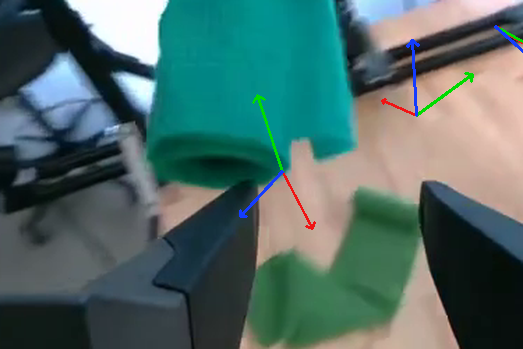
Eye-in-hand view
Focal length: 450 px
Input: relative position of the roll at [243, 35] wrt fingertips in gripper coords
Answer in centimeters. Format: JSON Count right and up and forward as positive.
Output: {"right_cm": -2.5, "up_cm": 3.6, "forward_cm": 1.6}
